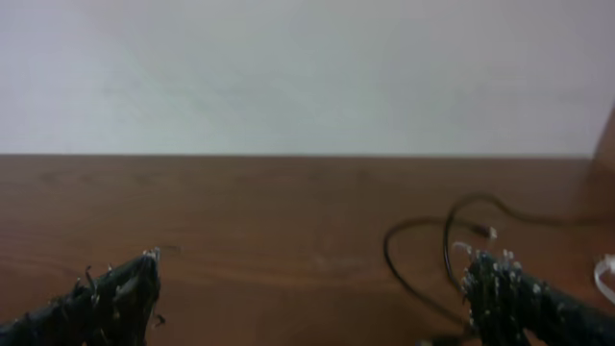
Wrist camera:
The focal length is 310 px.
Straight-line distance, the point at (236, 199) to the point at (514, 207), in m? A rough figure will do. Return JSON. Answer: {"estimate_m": 0.45}
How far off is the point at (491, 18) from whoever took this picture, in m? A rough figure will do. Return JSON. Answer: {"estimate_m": 0.52}
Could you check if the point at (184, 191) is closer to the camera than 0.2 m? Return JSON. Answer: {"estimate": false}
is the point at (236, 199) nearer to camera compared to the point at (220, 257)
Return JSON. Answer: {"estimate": false}
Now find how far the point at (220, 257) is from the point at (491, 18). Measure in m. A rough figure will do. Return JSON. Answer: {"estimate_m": 0.58}
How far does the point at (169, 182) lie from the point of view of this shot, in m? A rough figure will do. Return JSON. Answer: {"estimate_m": 0.59}
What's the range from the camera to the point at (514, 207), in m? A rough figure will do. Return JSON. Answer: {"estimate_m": 0.48}
